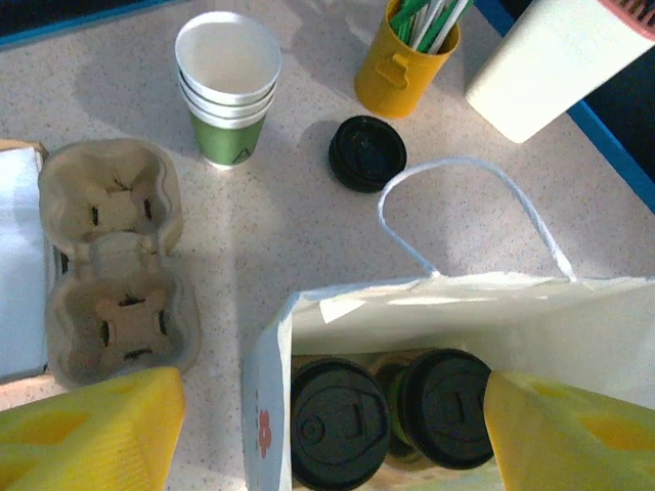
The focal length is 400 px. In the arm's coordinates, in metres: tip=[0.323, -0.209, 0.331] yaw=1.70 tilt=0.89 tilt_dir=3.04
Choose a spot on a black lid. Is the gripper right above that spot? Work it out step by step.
Black lid: pixel (366, 148)
Going straight down, the gripper lands at: (286, 397)
Gap right in the picture ≈ 0.119 m
Gap up in the picture ≈ 0.286 m
Picture right, in the arm's axes = (cos(yaw), sin(yaw)) = (cos(1.70), sin(1.70)) = (-0.129, 0.992)
Picture up, in the arm's axes = (-sin(yaw), cos(yaw)) = (-0.992, -0.129)
Move = gap right · picture right + gap up · picture up = 0.119 · (-0.129, 0.992) + 0.286 · (-0.992, -0.129) = (-0.299, 0.081) m
Goal = tip + move = (0.323, -0.209) + (-0.299, 0.081) = (0.024, -0.128) m
Distance to move = √((-0.299)² + 0.081²) = 0.310 m
Lined up (within 0.02 m)? 0.310 ≥ 0.02, so no
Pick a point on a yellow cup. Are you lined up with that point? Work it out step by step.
Yellow cup: pixel (392, 81)
Going straight down, the gripper lands at: (286, 397)
Gap right in the picture ≈ 0.137 m
Gap up in the picture ≈ 0.354 m
Picture right, in the arm's axes = (cos(yaw), sin(yaw)) = (cos(1.70), sin(1.70)) = (-0.129, 0.992)
Picture up, in the arm's axes = (-sin(yaw), cos(yaw)) = (-0.992, -0.129)
Move = gap right · picture right + gap up · picture up = 0.137 · (-0.129, 0.992) + 0.354 · (-0.992, -0.129) = (-0.369, 0.090) m
Goal = tip + move = (0.323, -0.209) + (-0.369, 0.090) = (-0.046, -0.119) m
Distance to move = √((-0.369)² + 0.090²) = 0.380 m
Lined up (within 0.02 m)? 0.380 ≥ 0.02, so no
